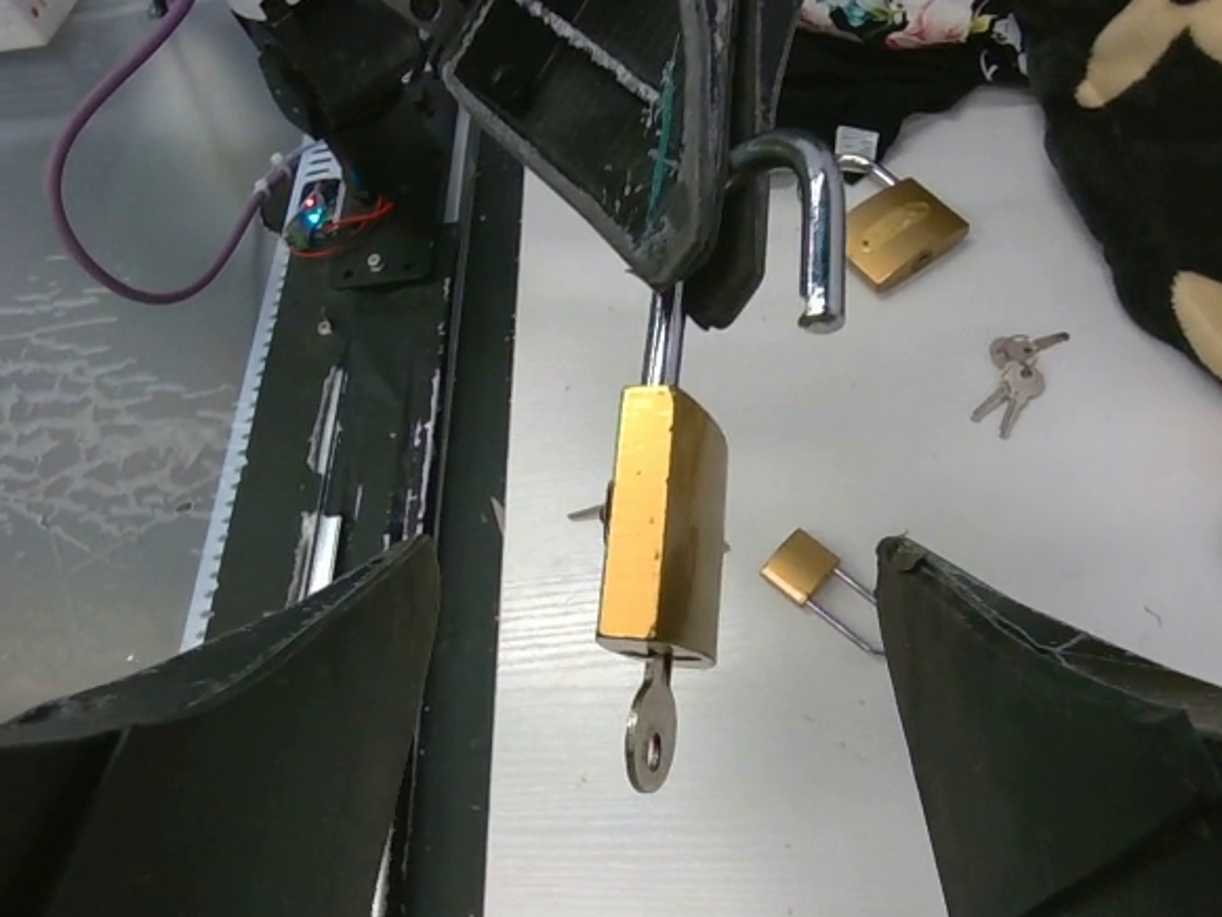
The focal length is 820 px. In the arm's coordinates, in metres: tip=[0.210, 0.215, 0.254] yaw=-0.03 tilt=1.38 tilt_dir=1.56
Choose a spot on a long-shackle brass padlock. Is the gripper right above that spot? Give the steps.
Long-shackle brass padlock: at (663, 510)
Spot straight below the gripper: (656, 553)
Error right in the image ≈ 0.005 m
Error up in the image ≈ -0.005 m, after correcting for the viewing angle (in raw pixels, the point is above the landing spot)
Image right, in the arm's axes = (cos(yaw), sin(yaw)) = (cos(-0.03), sin(-0.03)) = (1.000, -0.030)
Image up, in the arm's axes = (-sin(yaw), cos(yaw)) = (0.030, 1.000)
Move = error right * image right + error up * image up = 0.005 * (1.000, -0.030) + (-0.005) * (0.030, 1.000) = (0.005, -0.005) m
Target = tip + move = (0.210, 0.215) + (0.005, -0.005) = (0.215, 0.210) m
Distance to move = sqrt(0.005^2 + (-0.005)^2) = 0.007 m
Lined up (within 0.02 m)? 0.007 < 0.02, so yes
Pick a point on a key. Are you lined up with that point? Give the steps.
Key: at (1010, 348)
Spot straight below the gripper: (656, 553)
Error right in the image ≈ 0.157 m
Error up in the image ≈ 0.200 m
Image right, in the arm's axes = (cos(yaw), sin(yaw)) = (cos(-0.03), sin(-0.03)) = (1.000, -0.030)
Image up, in the arm's axes = (-sin(yaw), cos(yaw)) = (0.030, 1.000)
Move = error right * image right + error up * image up = 0.157 * (1.000, -0.030) + 0.200 * (0.030, 1.000) = (0.163, 0.195) m
Target = tip + move = (0.210, 0.215) + (0.163, 0.195) = (0.373, 0.410) m
Distance to move = sqrt(0.163^2 + 0.195^2) = 0.254 m
Lined up (within 0.02 m)? 0.254 >= 0.02, so no
